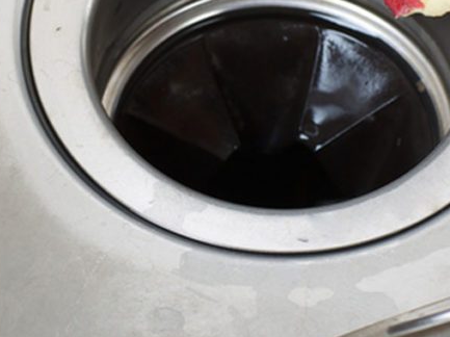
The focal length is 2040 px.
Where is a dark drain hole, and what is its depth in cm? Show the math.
Location: (279, 110)
Edge pixels: (115, 104), (438, 120)
Size in the image = sqrt((438 - 115)^2 + (120 - 104)^2) = 323 px
Actual size ≈ 8.2 cm
Distance from the camera = focal length * actual size / size in the image = 2040 * 8.2 / 323 = 51.8 cm
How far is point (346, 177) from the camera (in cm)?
51.2
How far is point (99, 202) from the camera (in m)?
0.448
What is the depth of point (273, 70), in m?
0.526
